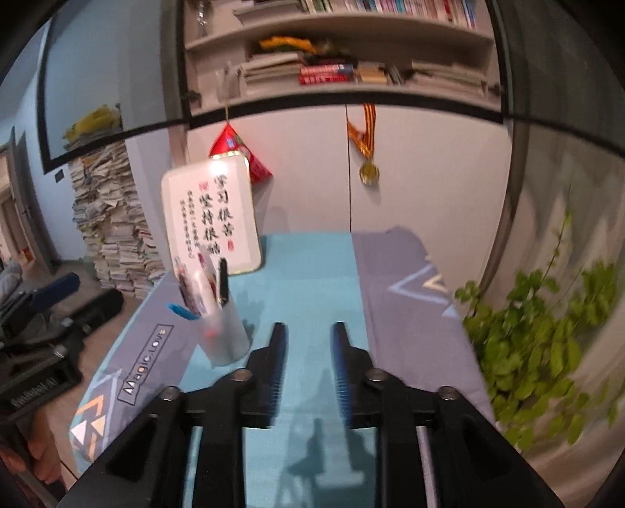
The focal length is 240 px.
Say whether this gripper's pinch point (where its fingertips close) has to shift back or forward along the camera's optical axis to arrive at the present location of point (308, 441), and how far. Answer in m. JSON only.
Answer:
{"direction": "forward", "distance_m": 0.075}

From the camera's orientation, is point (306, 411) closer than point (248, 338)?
Yes

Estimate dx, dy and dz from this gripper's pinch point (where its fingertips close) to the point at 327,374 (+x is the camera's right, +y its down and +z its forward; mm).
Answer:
(19, 96, 147)

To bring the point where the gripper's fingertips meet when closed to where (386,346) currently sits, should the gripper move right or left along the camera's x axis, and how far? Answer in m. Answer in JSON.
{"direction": "right", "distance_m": 0.101}

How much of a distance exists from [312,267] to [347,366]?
0.381 m

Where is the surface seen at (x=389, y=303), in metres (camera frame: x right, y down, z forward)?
(0.126, 0.059, 0.366)

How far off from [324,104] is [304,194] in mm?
281

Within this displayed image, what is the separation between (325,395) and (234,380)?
0.213 meters

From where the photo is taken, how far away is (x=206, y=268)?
0.284 m

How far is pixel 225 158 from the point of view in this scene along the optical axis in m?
0.425

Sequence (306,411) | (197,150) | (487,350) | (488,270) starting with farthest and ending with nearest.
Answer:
(488,270)
(197,150)
(487,350)
(306,411)

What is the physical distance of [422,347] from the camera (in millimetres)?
289

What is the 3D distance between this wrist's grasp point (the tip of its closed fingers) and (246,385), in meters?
0.062

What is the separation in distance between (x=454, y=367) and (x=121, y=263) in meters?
1.559

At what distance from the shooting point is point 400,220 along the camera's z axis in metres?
0.709

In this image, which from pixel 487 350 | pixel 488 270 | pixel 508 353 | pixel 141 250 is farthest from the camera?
pixel 141 250

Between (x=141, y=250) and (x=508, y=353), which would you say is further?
(x=141, y=250)

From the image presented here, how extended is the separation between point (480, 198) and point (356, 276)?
1.805 feet

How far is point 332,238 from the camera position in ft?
1.814

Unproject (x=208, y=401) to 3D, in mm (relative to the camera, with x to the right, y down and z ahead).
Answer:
(-35, 46, 68)

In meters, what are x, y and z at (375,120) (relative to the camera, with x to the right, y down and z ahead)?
(0.177, -0.397, 0.552)

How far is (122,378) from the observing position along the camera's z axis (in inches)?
10.09

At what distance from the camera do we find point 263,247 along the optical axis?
54.3cm

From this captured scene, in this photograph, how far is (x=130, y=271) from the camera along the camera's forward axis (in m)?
1.113

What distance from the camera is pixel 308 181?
0.685 m

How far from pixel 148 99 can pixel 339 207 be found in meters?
0.736
